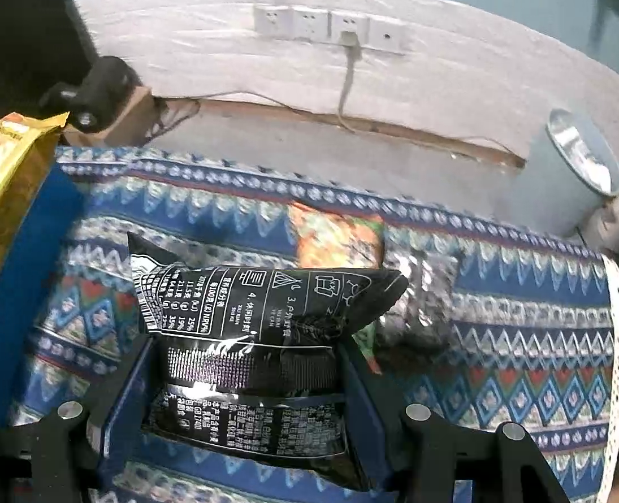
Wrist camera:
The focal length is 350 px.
Estimate how far from the lens the spot at pixel (291, 419) is.
Answer:
9.8 centimeters.
How much more distant from the viewpoint is the spot at pixel (325, 0) than the spot at pixel (368, 438)?
Answer:
Looks like 53.6 centimeters.
How far from the spot at pixel (291, 419) is the spot at pixel (77, 53)?
Answer:
It's about 104.7 centimeters.
Not the pixel distance, the real one: how far is the spot at pixel (252, 146) from the spot at pixel (511, 349)?
Answer:
About 77.5 centimeters.
how far is it the spot at pixel (476, 307) to the spot at pixel (325, 0)
Answer:
Approximately 66.9 centimeters.
depth of the spot at pixel (252, 146)
Answer:
Looks like 88.0 centimeters.
Report the depth value at the spot at pixel (511, 349).
Answer:
Maybe 28.9 centimeters.
